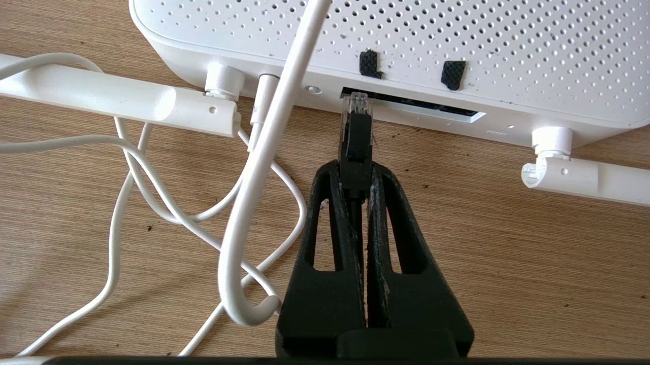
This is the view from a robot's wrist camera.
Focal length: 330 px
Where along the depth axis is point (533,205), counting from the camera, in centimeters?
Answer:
16.2 centimeters.
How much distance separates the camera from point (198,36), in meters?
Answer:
0.123 meters.
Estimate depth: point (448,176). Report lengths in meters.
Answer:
0.160 meters.
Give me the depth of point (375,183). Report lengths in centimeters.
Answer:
11.3 centimeters.
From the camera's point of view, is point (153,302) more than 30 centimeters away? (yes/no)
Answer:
No.
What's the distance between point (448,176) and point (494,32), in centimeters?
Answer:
6.5 centimeters.
